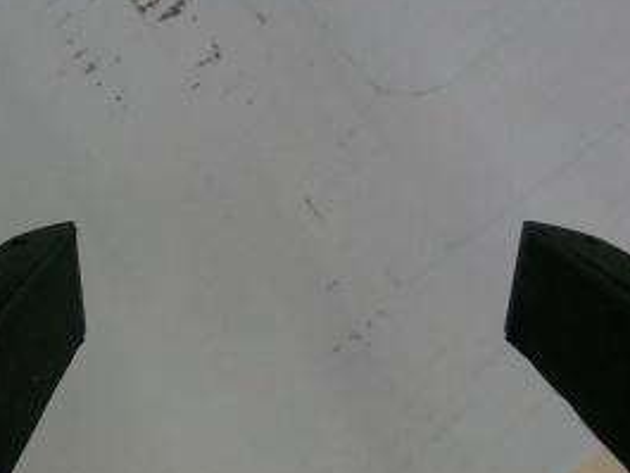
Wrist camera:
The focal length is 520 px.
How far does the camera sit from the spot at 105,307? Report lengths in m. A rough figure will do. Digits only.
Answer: 0.25
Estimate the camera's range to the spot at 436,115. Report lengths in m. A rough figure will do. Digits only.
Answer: 0.28
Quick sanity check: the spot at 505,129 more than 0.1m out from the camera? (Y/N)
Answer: Y
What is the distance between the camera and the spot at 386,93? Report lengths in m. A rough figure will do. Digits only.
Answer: 0.28
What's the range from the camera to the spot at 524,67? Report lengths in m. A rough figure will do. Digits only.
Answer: 0.29
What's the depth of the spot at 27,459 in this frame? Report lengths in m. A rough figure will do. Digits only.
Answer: 0.24
